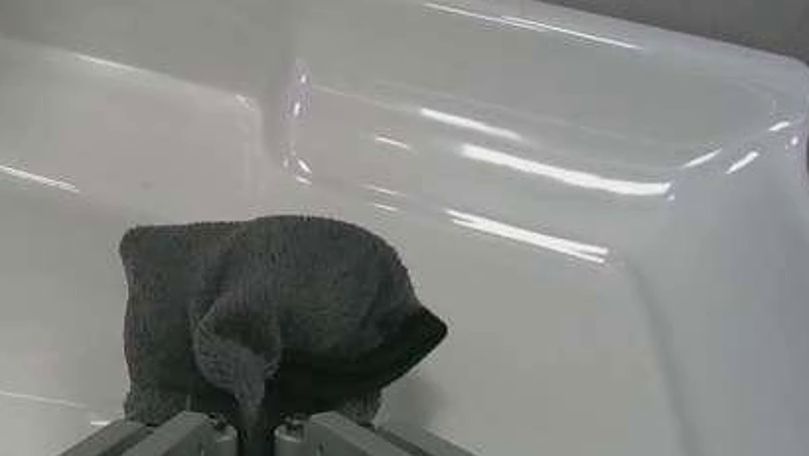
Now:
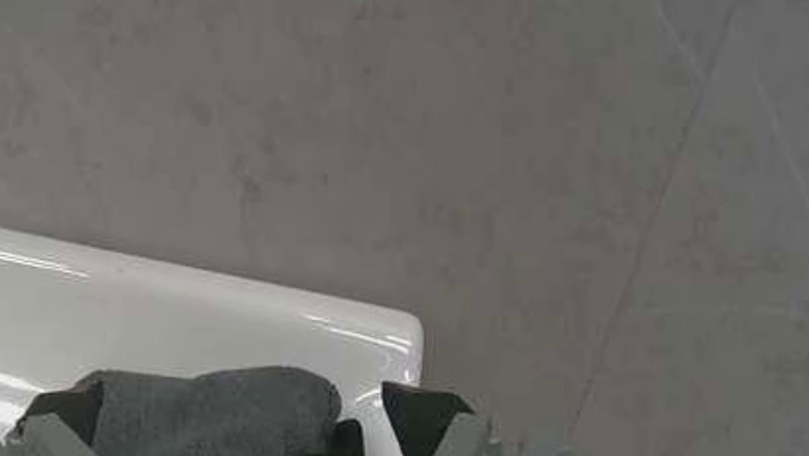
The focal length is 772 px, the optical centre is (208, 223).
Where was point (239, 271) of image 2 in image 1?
[623, 14]
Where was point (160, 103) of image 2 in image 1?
out of view
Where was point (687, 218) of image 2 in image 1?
out of view
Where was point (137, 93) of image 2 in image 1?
out of view
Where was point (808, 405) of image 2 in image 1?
out of view
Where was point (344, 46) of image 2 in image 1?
out of view
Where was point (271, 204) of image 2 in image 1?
out of view
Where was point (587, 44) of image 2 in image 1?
out of view
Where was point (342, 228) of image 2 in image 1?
out of view
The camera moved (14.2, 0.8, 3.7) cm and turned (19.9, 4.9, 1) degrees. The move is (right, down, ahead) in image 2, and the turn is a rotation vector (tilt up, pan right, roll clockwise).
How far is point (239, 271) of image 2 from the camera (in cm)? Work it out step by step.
Match in image 1: (623, 14)
Lens distortion: small
Without the rotation = (623, 14) rotated by (-19.9, -4.9, -1) degrees = (528, 284)
Parallax in x = 528 - 239 = 289 px
Pixels from centre = 528 - 208 = 320 px
Depth = (focal length × move right - pixels from centre × move ahead) / parallax = (772 × 14.2 - 320 × 3.7) / 289 = (10962.4 - 1184) / 289 = 9778.4 / 289 = 33.8 cm
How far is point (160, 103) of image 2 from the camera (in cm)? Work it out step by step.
Match in image 1: out of view, so can't triangulate
Depth ≈ 31.0 cm
